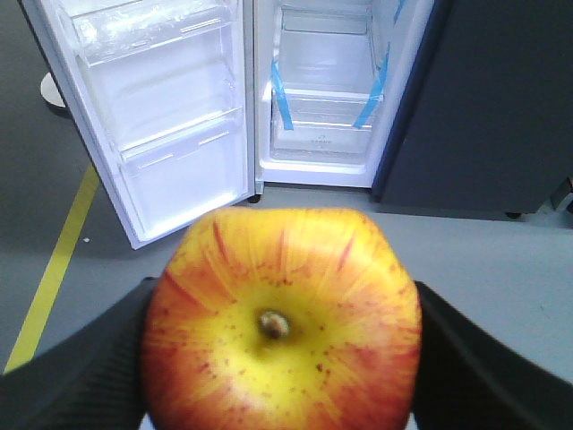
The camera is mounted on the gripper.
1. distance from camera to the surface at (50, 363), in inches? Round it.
Depth: 3 in.
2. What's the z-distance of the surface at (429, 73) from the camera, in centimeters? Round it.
Roughly 95 cm.
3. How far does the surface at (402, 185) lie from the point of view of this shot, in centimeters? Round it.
It's roughly 125 cm from the lens.
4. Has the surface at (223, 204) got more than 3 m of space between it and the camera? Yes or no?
No.
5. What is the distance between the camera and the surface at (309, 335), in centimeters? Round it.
10 cm or so.
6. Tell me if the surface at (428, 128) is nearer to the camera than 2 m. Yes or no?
Yes.
